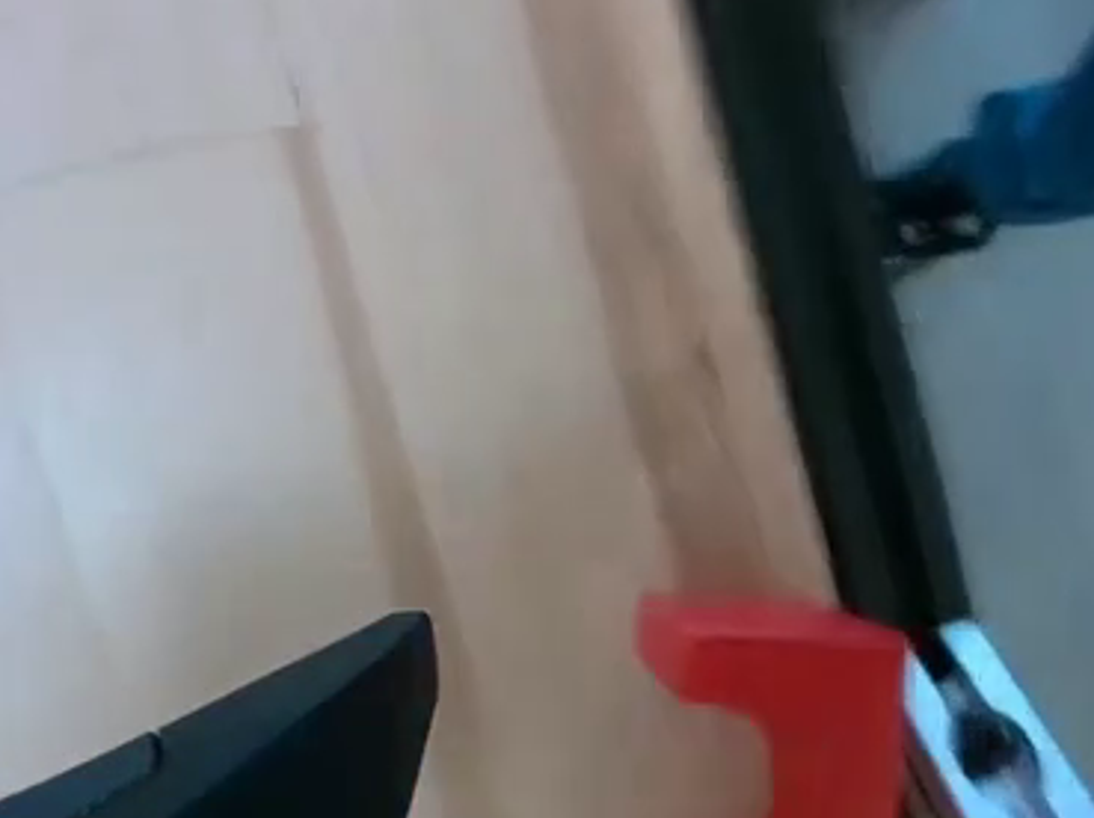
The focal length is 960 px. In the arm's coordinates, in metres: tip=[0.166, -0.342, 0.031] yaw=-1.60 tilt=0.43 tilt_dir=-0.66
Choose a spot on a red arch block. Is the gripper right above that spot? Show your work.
Red arch block: at (834, 789)
Spot straight below the gripper: (703, 617)
Gap right in the image ≈ 0.020 m
Gap up in the image ≈ -0.026 m
Image right, in the arm's axes = (cos(yaw), sin(yaw)) = (cos(-1.60), sin(-1.60)) = (-0.029, -1.000)
Image up, in the arm's axes = (-sin(yaw), cos(yaw)) = (1.000, -0.029)
Move = gap right × image right + gap up × image up = 0.020 × (-0.029, -1.000) + (-0.026) × (1.000, -0.029) = (-0.027, -0.019) m
Target = tip + move = (0.166, -0.342) + (-0.027, -0.019) = (0.139, -0.361) m
Distance to move = √((-0.027)² + (-0.019)²) = 0.033 m
Lined up (within 0.02 m)? 0.033 ≥ 0.02, so no
